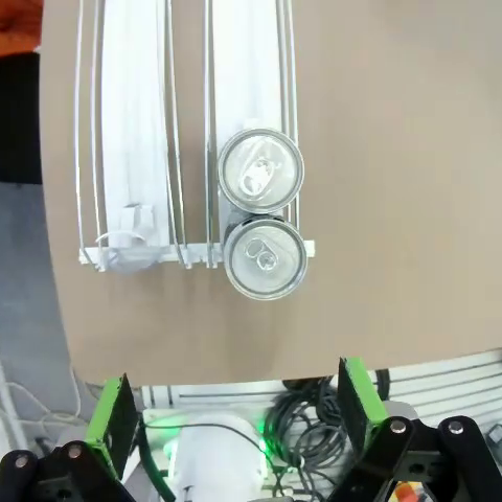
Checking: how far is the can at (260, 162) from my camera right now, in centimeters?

23.0 cm

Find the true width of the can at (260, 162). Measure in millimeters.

54 mm

